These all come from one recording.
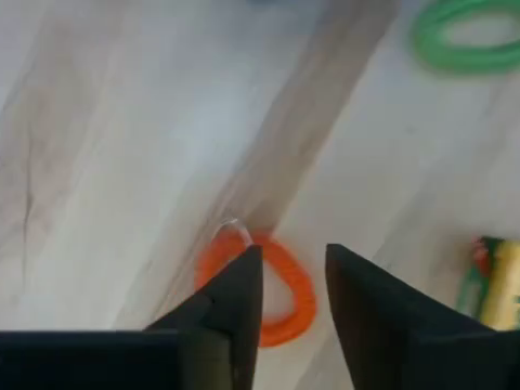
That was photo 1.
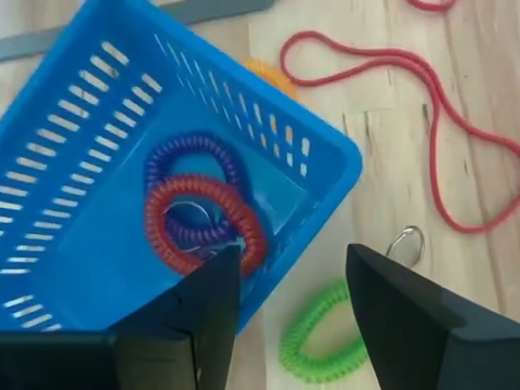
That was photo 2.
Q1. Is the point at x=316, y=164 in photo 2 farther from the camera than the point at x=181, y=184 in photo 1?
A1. No

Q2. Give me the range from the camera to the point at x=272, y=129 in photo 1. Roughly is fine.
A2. Approx. 15 cm

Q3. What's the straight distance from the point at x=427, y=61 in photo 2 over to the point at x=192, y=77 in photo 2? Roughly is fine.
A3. Approx. 11 cm

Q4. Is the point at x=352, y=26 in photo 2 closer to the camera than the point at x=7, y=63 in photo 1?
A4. No

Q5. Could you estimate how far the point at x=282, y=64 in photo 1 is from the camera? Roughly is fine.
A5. Approx. 15 cm

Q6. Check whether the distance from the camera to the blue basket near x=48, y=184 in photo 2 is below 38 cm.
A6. Yes

